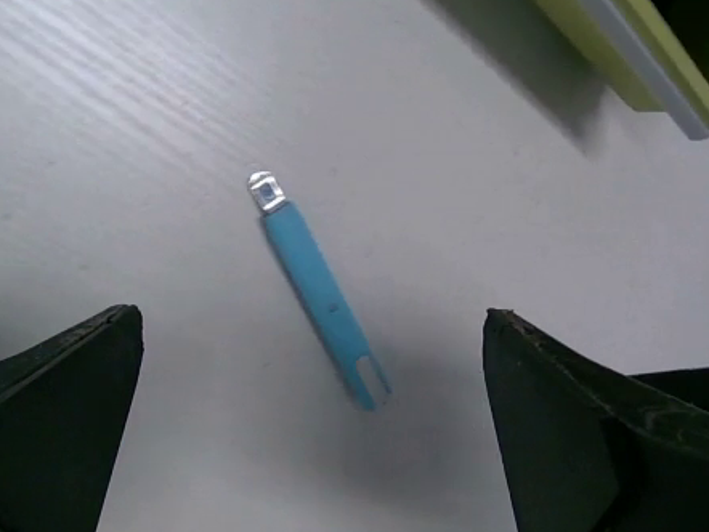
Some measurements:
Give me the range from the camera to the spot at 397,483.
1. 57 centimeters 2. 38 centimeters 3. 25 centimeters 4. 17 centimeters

2. 38 centimeters

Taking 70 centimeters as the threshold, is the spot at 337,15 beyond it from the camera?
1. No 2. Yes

1. No

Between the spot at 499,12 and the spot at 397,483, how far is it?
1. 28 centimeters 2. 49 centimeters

1. 28 centimeters

